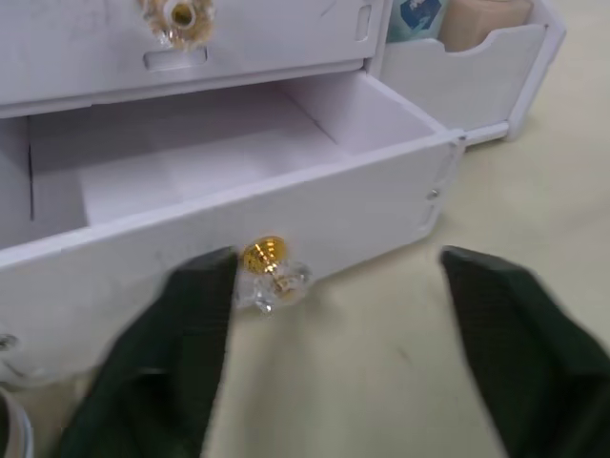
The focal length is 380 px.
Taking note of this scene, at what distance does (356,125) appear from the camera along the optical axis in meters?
0.17

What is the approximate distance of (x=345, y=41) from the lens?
141 millimetres

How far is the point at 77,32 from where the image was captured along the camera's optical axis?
10.5cm

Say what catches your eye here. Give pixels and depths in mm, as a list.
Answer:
- gold knob (270, 268): 113 mm

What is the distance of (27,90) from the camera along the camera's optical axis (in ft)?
0.36

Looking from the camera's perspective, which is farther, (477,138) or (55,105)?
(477,138)

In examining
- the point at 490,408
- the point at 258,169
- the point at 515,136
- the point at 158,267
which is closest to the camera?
the point at 490,408

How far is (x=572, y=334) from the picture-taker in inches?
2.45

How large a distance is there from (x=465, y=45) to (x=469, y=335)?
0.17 meters

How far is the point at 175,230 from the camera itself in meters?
0.10

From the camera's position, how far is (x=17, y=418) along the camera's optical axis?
0.09 metres

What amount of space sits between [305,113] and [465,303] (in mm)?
148

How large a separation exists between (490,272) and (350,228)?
5.8 cm

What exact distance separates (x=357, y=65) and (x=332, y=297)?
0.09 meters

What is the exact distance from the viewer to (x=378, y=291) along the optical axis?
0.15 m

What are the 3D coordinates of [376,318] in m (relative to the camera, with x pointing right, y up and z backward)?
(0.027, -0.034, -0.142)

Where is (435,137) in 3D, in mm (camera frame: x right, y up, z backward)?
(43, 30, -125)

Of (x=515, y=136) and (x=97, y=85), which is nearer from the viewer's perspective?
(x=97, y=85)
